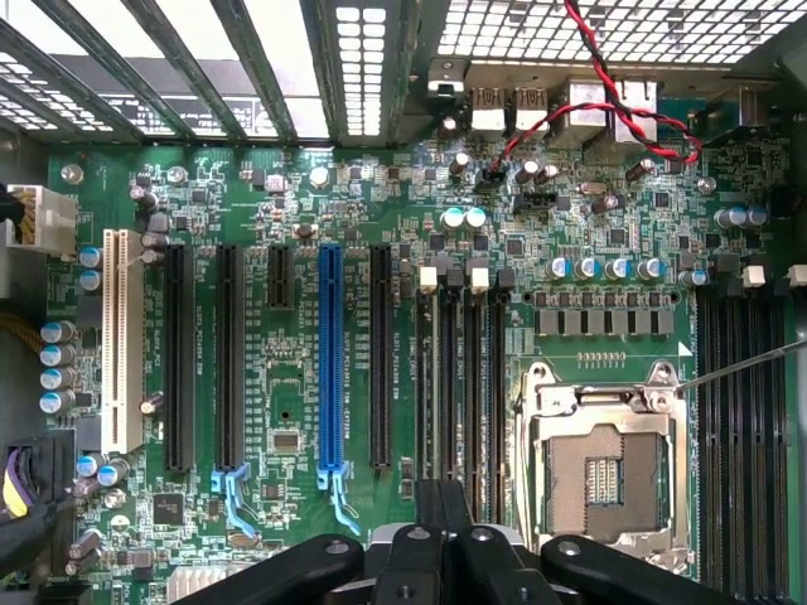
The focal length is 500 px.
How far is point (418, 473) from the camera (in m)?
0.208
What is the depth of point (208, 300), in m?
0.204
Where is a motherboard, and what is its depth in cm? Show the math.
Location: (318, 330)
Opposite edges: (49, 376), (697, 364)
Apparent size = sqrt((697 - 49)**2 + (376 - 364)**2) = 648 px
Real size ~ 26.9 cm
Distance from the camera = focal length * real size / apparent size = 500 * 26.9 / 648 = 20.8 cm
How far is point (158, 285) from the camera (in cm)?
20.2
